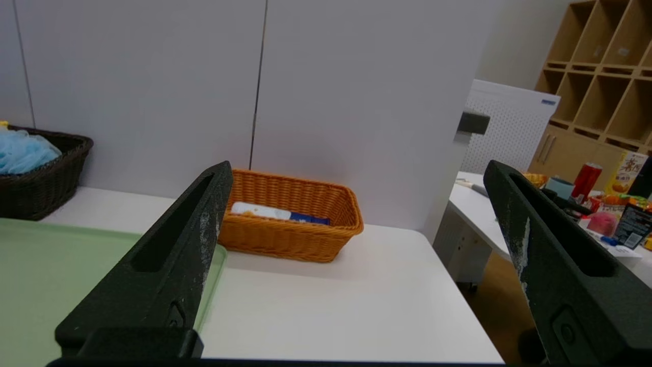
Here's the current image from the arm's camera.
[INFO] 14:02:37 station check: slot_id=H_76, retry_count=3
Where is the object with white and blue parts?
In the orange-brown woven basket
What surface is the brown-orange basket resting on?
A white tabletop
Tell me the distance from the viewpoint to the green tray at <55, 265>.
Roughly 45.1 cm from the viewpoint.
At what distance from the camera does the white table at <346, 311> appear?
47.7 cm, roughly.
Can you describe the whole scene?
Two dark gripper fingers reach over a work area with a pale green tray, a brown-orange woven basket and a dark woven basket, in front of a light grey partition. To the right, there is another table covered in colorful clutter, with wooden cubby shelves behind it.
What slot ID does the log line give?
The slot ID in the log line is H_76.
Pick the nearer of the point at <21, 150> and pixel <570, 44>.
It's the point at <21, 150>.
